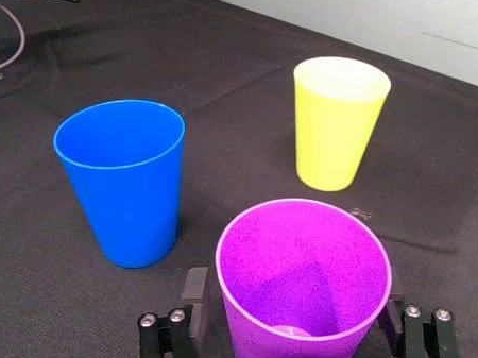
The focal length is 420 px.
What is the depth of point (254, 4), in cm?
97.5
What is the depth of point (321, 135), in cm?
27.5
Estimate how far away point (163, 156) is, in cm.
19.6
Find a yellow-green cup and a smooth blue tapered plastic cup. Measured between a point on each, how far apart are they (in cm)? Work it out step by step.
Yellow-green cup: pixel (331, 107), depth: about 25.7 cm
Smooth blue tapered plastic cup: pixel (119, 148), depth: about 24.6 cm
Difference across the image: about 12.9 cm
Depth difference = 25.7 - 24.6 = 1.1 cm
Straight-line distance = sqrt(difference across the image^2 + depth difference^2) = sqrt(12.9^2 + 1.1^2) = 12.9 cm
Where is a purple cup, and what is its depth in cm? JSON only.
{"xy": [306, 275], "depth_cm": 19.6}
